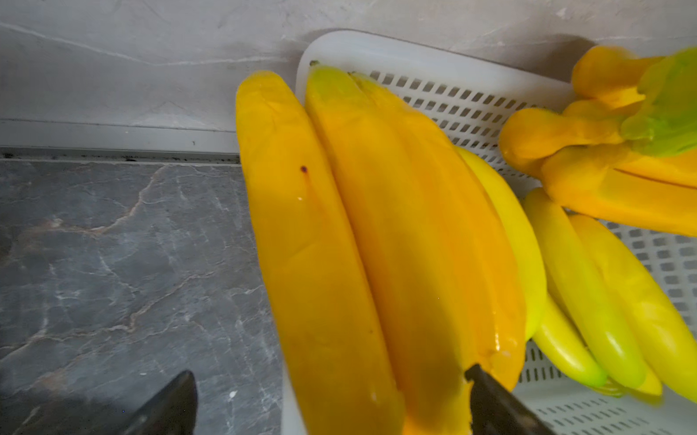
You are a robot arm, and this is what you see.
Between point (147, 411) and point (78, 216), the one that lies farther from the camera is point (78, 216).
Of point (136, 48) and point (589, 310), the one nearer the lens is point (136, 48).
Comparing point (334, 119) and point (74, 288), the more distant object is point (74, 288).
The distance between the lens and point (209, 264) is 22 centimeters.
